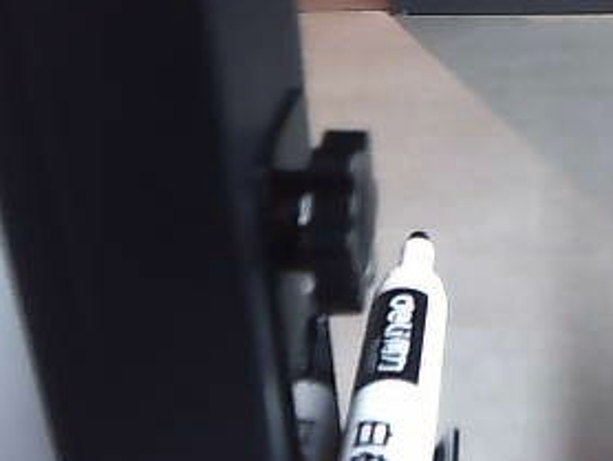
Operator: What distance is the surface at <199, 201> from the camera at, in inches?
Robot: 4.4 in
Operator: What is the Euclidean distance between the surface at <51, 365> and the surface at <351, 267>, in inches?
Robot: 1.7 in
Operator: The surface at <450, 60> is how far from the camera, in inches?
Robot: 103.8 in
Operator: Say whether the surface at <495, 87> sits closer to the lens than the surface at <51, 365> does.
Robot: no
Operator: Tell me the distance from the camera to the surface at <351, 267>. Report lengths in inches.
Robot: 4.9 in
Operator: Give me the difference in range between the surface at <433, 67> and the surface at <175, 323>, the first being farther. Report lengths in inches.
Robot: 97.8 in
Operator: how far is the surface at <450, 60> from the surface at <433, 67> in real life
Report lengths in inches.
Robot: 2.6 in
